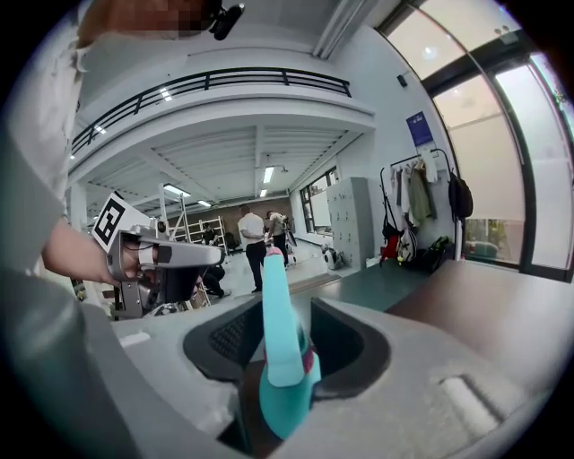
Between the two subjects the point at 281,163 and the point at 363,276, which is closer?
the point at 363,276

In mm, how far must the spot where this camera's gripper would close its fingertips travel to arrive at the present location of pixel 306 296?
1620

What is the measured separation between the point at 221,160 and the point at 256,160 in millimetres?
776

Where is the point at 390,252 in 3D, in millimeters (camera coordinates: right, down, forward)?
(1488, 293, 1729)

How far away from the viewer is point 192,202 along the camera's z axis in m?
4.474

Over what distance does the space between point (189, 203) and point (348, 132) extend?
5.525 m

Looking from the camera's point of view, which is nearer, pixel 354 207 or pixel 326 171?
pixel 354 207

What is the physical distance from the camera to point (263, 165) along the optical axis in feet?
10.869

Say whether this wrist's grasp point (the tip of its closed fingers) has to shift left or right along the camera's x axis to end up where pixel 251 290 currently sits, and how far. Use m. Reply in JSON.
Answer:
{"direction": "left", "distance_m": 0.702}

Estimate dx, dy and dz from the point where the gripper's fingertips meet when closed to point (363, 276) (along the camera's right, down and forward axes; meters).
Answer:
(1.001, 0.539, 1.544)

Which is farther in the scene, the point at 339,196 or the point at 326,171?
the point at 326,171

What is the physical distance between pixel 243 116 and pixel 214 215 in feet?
14.338

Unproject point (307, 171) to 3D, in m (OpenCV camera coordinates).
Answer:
(0.589, -2.017, 4.277)

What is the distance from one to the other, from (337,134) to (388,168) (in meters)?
1.425

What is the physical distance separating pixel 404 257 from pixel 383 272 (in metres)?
0.341

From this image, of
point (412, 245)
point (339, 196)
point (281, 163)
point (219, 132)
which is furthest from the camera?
point (281, 163)

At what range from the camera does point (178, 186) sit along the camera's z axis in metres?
2.912

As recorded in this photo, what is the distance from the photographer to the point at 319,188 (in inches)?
173.63

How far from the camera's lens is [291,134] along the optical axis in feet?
7.202

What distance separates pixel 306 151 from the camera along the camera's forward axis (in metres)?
2.960

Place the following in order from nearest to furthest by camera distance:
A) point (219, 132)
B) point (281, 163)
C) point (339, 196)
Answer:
point (219, 132), point (339, 196), point (281, 163)

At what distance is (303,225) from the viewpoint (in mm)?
5545

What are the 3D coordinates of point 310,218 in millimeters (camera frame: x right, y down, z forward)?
(857, -567, 5405)

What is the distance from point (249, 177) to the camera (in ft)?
12.957

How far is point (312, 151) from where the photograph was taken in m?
3.036

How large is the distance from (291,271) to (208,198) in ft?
12.763

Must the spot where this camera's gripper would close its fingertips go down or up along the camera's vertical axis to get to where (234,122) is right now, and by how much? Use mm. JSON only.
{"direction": "up", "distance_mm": 1383}
